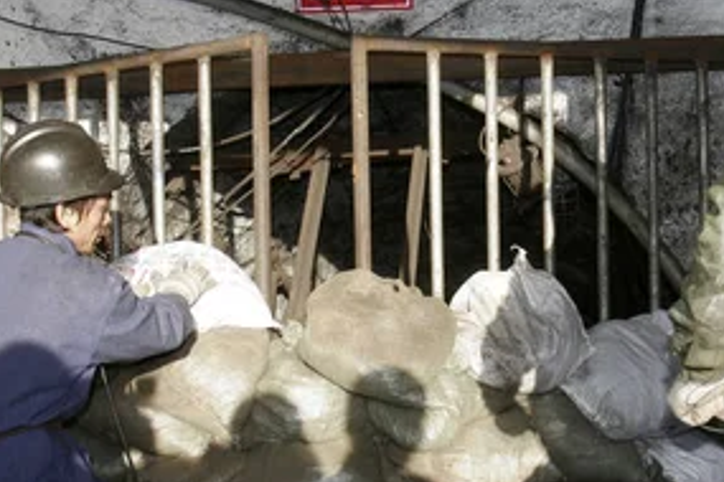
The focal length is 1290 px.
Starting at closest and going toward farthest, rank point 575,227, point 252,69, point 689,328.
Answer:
point 689,328, point 252,69, point 575,227

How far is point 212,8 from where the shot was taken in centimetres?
524

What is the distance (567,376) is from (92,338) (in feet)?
4.54

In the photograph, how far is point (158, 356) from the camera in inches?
154

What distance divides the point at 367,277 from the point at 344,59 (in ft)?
3.64

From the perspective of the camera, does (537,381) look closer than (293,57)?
Yes

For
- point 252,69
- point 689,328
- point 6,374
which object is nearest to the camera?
point 689,328

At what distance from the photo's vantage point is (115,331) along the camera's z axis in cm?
348

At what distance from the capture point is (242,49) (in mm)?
4472

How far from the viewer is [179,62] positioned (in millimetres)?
4715

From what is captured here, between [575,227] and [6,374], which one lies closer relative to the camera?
[6,374]

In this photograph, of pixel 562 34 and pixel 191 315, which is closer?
pixel 191 315

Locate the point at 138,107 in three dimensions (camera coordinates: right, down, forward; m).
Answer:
(-0.92, -0.55, 5.55)

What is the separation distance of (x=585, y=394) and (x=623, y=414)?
0.43 feet

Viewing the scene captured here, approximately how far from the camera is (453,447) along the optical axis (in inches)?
147

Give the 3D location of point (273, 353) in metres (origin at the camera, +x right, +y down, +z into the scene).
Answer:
(-0.27, 0.35, 4.01)

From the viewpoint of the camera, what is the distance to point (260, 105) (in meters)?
4.39

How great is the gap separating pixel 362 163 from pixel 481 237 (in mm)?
1958

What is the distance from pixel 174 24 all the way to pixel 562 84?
1.57 m

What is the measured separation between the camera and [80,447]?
3690 millimetres

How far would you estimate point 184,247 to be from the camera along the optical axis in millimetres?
4239

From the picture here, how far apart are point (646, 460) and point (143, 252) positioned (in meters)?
1.73

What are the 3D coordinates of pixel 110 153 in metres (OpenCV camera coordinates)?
(-0.91, -0.32, 4.88)
